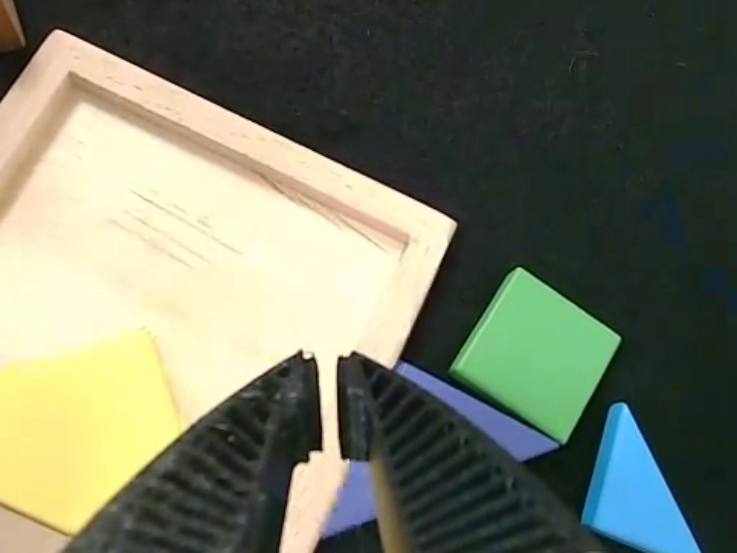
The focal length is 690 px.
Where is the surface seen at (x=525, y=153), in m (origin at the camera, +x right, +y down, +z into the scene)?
(0.048, -0.038, 0.211)

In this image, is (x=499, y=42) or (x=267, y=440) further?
(x=499, y=42)

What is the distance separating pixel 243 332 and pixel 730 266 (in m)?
0.15

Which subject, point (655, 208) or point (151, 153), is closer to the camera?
point (151, 153)

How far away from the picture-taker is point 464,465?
0.10 meters

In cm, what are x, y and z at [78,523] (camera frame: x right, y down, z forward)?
(-6.7, 5.7, 16.2)

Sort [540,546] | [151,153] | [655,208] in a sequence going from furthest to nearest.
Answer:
[655,208]
[151,153]
[540,546]

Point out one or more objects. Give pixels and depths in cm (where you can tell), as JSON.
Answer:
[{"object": "green square", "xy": [537, 355], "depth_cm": 18.7}, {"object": "light blue triangle", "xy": [634, 495], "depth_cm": 18.1}, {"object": "violet-blue parallelogram", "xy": [466, 408]}]

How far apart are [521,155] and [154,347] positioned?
0.393 ft

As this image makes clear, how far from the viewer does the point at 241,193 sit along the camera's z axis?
19.2cm

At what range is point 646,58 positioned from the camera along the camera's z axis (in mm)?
227

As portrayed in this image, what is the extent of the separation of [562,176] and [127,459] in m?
0.14

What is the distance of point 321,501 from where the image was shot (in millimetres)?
172

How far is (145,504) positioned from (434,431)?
4.3 centimetres

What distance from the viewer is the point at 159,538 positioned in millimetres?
85

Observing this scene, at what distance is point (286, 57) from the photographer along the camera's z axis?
0.679 ft

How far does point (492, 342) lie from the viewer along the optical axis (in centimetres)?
18.6

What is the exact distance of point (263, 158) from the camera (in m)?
0.19
